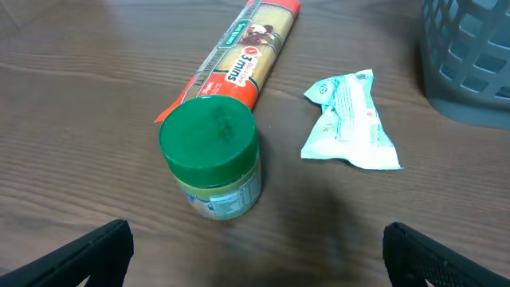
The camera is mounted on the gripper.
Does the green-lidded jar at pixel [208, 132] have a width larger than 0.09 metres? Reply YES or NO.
NO
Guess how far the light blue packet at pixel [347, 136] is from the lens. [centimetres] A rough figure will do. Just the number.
22
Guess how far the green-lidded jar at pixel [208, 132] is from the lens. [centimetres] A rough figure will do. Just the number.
17
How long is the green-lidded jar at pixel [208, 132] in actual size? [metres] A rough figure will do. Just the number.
0.10
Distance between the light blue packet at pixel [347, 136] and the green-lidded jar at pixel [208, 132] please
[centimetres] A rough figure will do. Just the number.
12
